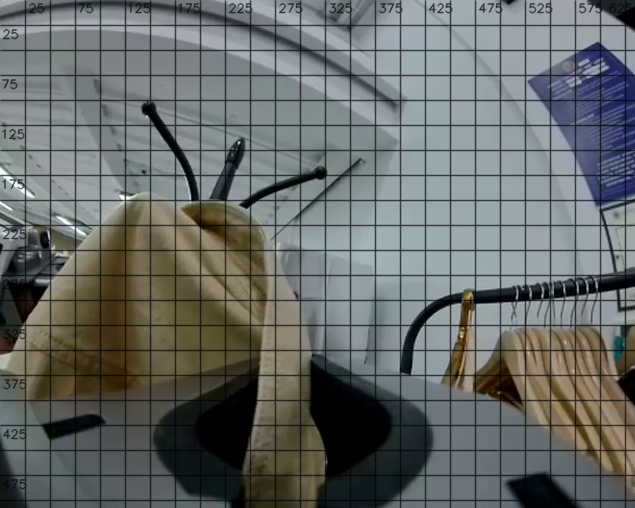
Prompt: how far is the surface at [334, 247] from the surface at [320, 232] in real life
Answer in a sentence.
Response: The surface at [320, 232] and the surface at [334, 247] sit about 26.2 centimeters from each other.

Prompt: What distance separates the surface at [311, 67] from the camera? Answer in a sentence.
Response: The surface at [311, 67] sits 78.5 centimeters from the camera.

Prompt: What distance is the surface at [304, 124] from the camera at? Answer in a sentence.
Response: The surface at [304, 124] has a depth from the camera of 93.4 centimeters.

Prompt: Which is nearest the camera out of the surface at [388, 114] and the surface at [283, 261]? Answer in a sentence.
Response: From the camera's viewpoint, the closer of the surface at [388, 114] and the surface at [283, 261] is the surface at [283, 261].

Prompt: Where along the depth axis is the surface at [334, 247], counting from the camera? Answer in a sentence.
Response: The camera is separated from the surface at [334, 247] by 124.2 centimeters.

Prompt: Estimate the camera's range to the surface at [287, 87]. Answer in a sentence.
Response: The z-distance from the camera to the surface at [287, 87] is 73.9 centimeters.

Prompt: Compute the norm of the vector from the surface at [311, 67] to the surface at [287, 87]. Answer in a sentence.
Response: The surface at [287, 87] lies at a distance from the surface at [311, 67] of about 19.6 centimeters.

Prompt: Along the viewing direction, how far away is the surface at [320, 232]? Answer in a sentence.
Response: The estimated depth of the surface at [320, 232] from the camera is 146.4 centimeters.

